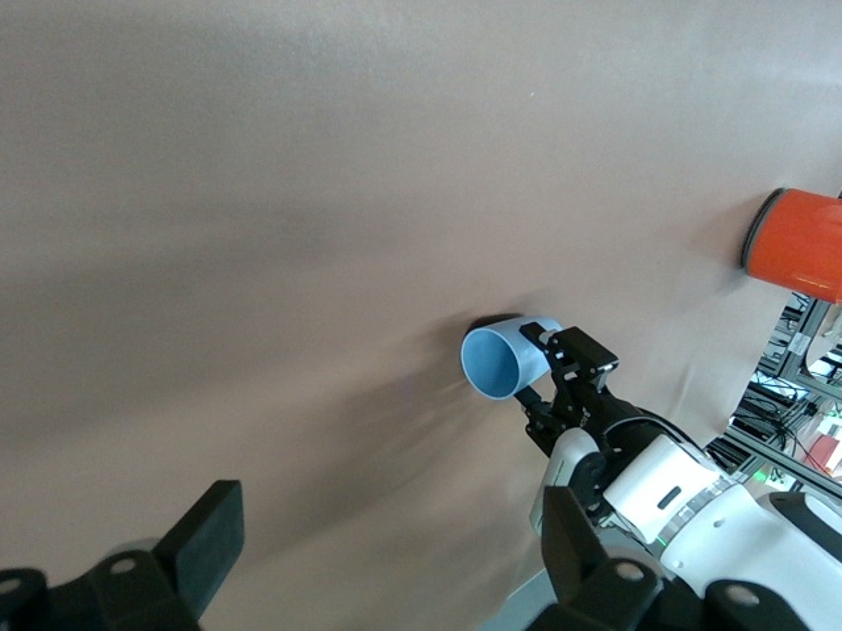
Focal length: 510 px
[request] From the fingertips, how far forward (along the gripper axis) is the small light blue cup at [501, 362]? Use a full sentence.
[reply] The fingertips would come level with the small light blue cup at [501, 362] after a forward move of 39.0 centimeters.
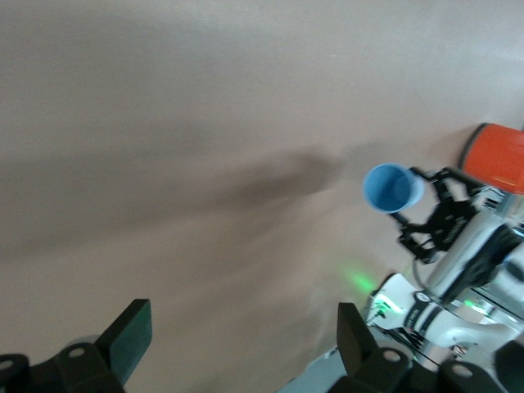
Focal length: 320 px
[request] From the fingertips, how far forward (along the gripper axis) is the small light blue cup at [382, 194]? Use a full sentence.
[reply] The fingertips would come level with the small light blue cup at [382, 194] after a forward move of 36.0 centimeters.
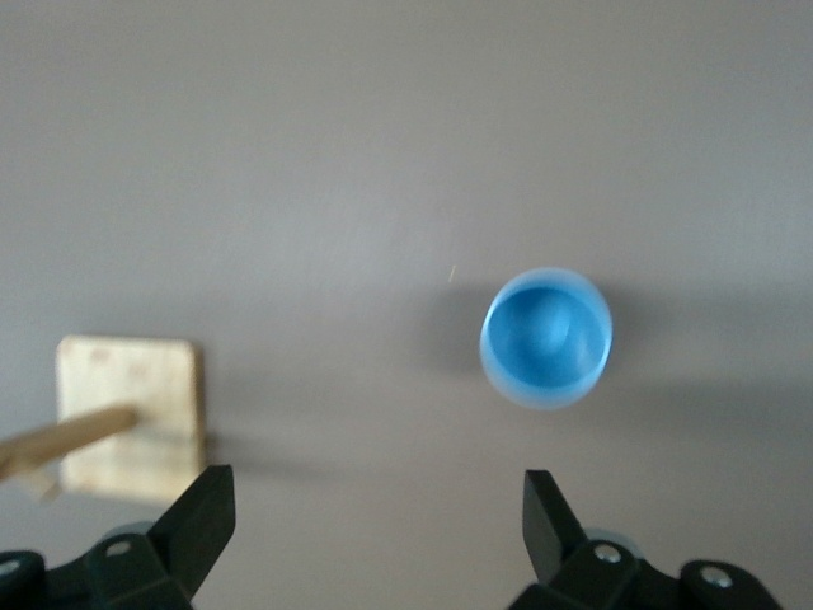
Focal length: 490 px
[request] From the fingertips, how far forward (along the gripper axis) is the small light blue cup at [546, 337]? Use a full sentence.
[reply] The fingertips would come level with the small light blue cup at [546, 337] after a forward move of 24.4 centimeters.
